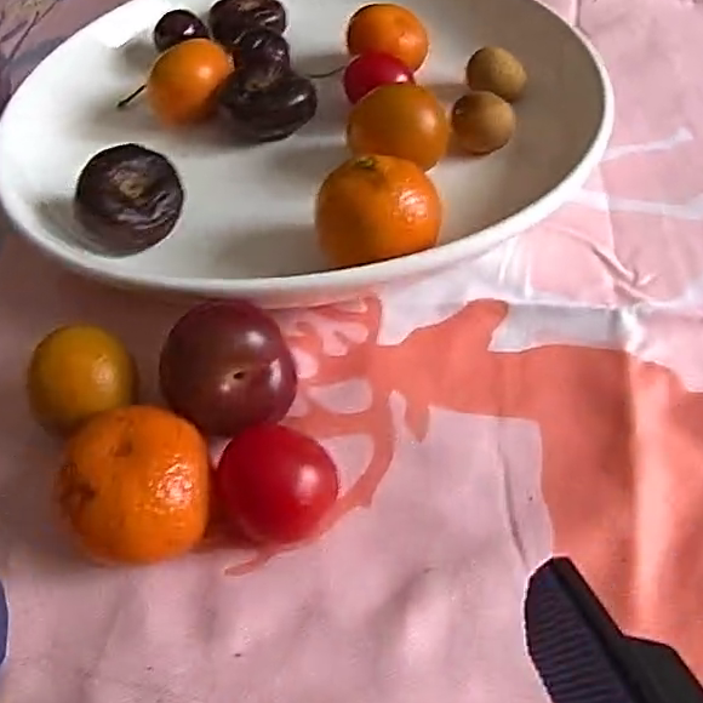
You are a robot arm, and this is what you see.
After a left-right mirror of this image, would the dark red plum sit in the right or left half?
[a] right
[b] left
[a] right

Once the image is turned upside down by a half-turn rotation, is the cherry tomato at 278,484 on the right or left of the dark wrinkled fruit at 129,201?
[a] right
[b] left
[b] left

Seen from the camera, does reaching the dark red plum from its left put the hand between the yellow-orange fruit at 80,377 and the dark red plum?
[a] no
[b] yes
[b] yes

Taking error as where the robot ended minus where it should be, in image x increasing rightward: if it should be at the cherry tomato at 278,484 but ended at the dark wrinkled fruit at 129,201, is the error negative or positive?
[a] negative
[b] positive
[a] negative

